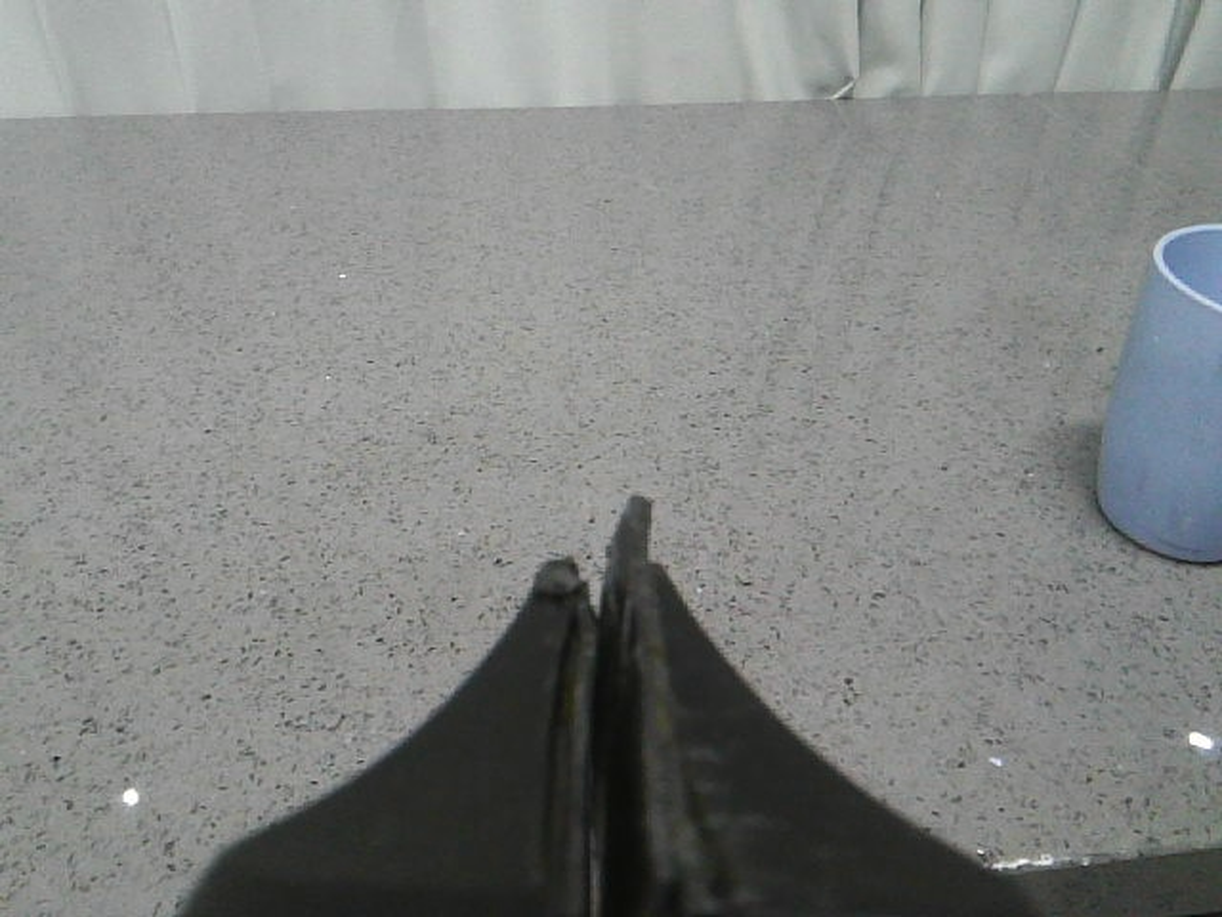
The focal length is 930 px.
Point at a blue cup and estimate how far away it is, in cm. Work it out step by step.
Pixel: (1167, 394)
Opposite edges: (1159, 239), (1159, 553)
Size in the image = 553 - 239 = 314 px
Real size ≈ 11.4 cm
Distance = focal length × real size / size in the image = 930 × 11.4 / 314 = 33.8 cm
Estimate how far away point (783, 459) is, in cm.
39.6
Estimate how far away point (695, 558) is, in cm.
34.9
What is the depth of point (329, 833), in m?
0.061
